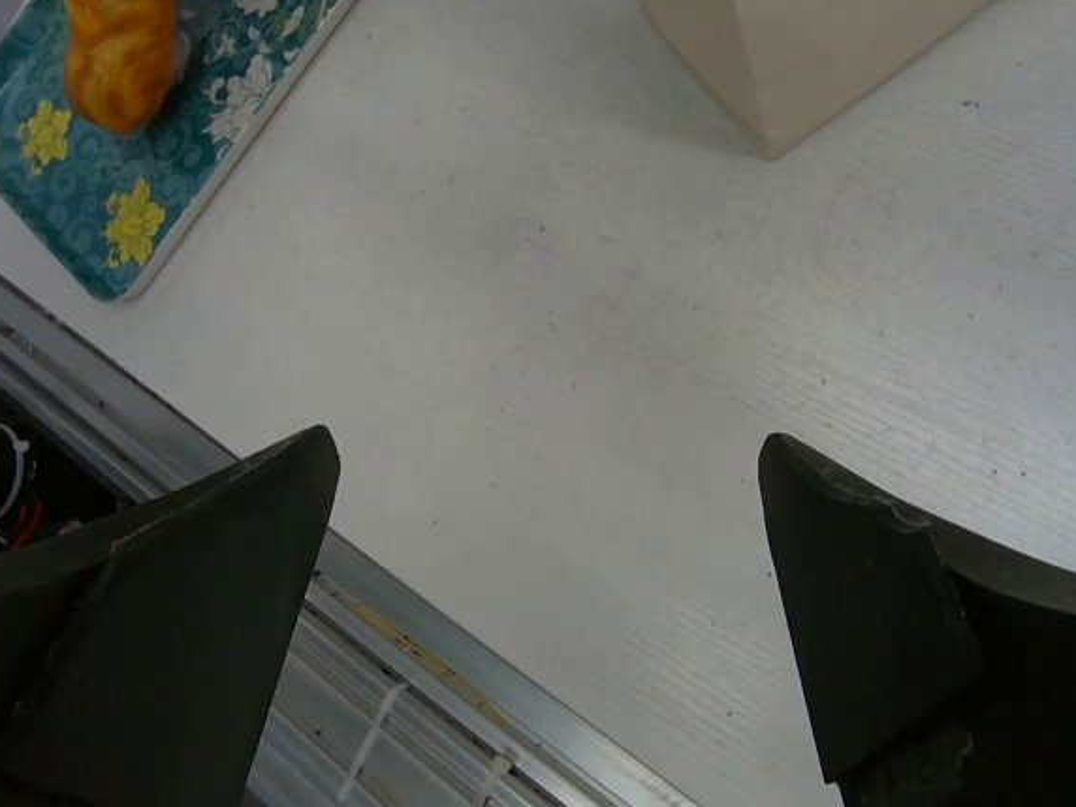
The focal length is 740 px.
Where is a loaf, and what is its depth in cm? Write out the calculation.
Location: (123, 0)
Edges: (68, 18), (175, 18)
Apparent span = 175 − 68 = 107 px
Actual span ≈ 6.3 cm
Depth = focal length × actual span ÷ apparent span = 740 × 6.3 ÷ 107 = 43.6 cm
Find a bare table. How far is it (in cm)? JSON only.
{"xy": [548, 602], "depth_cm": 36.1}
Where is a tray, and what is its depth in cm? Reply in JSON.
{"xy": [258, 93], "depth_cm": 47.9}
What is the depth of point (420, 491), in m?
0.393
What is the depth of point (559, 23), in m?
0.420
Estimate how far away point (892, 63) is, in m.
0.335
